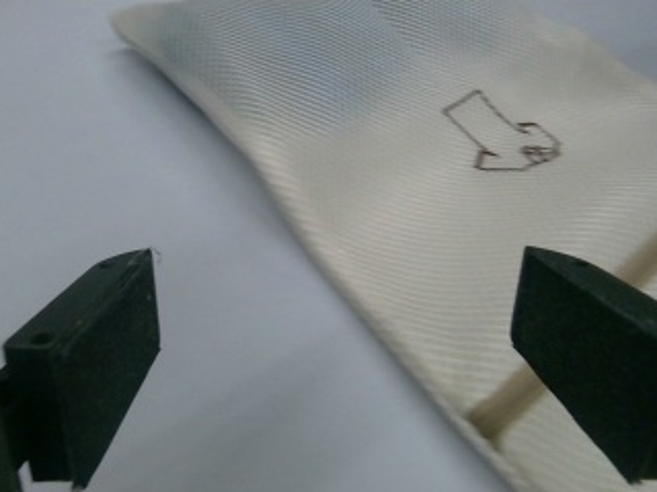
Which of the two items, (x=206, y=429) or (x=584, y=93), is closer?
(x=206, y=429)

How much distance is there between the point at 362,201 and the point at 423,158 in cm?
5.1

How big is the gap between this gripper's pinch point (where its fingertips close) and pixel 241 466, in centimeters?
7.1

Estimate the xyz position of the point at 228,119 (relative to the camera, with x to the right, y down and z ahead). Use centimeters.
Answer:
(-4.7, -5.9, 20.6)

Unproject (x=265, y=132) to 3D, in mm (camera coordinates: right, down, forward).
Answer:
(-29, -52, 200)

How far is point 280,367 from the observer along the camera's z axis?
0.160m

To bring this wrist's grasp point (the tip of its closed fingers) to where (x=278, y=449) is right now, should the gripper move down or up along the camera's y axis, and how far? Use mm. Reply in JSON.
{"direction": "down", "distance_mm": 58}

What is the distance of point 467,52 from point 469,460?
0.804 ft

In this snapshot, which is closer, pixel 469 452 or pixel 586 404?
pixel 586 404

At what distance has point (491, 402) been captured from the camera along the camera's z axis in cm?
16.0

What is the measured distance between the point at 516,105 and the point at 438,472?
0.225 metres

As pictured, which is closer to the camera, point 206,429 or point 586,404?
point 586,404

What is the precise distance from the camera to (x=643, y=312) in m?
0.075

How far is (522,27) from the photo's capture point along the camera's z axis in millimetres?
315

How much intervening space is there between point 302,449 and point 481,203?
145mm

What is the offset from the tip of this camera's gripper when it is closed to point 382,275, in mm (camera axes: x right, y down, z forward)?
(23, 5, 74)

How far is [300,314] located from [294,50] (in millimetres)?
143

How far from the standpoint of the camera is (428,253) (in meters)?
0.200

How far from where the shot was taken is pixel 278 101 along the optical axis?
0.694 ft

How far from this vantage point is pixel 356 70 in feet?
0.807

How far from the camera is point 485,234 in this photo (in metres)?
0.212

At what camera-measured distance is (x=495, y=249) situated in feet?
0.677

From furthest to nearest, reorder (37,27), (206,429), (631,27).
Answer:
(631,27)
(37,27)
(206,429)

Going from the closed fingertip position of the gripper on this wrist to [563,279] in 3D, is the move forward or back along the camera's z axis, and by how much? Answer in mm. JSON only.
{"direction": "back", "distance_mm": 27}

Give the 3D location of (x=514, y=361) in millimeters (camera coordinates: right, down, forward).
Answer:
(68, 43, 170)

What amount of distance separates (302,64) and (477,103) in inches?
4.46

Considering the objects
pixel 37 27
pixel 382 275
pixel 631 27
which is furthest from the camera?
pixel 631 27
